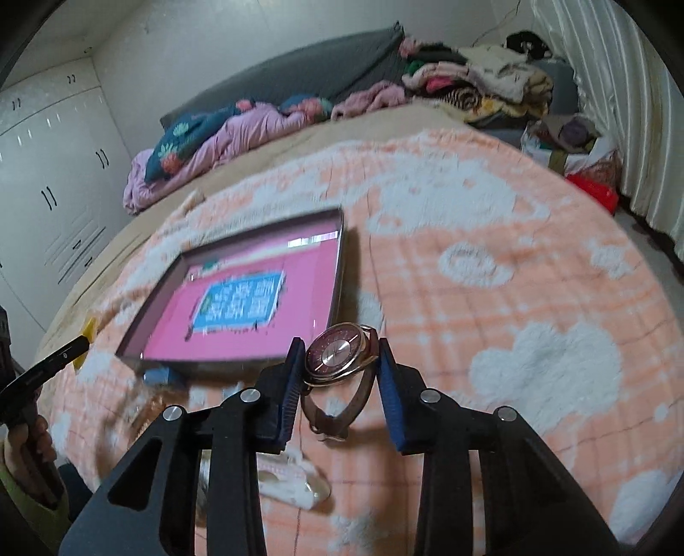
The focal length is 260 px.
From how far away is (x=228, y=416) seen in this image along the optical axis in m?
0.062

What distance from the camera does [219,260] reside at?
404mm

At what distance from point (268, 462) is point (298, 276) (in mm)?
211

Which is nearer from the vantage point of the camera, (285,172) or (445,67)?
(285,172)

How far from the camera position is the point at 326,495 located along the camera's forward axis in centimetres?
13.6

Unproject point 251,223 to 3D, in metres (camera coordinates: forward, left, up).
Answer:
(0.477, 0.170, 0.112)

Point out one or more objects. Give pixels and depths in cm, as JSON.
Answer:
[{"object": "wristwatch", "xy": [339, 357], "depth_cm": 10.8}]

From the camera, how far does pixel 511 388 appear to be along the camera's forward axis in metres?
0.147

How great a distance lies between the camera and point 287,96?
5.186 feet

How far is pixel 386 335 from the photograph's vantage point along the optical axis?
0.696 ft

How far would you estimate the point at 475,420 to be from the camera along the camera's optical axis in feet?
0.202

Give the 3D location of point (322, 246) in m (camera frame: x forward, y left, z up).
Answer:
(0.348, 0.024, 0.046)

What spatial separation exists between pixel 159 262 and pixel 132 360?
34.8cm

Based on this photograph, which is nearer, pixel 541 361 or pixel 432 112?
pixel 541 361

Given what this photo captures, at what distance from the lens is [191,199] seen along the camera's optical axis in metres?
0.738

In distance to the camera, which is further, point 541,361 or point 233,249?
point 233,249

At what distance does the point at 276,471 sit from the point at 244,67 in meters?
2.478

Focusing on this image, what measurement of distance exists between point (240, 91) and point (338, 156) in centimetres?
166.5
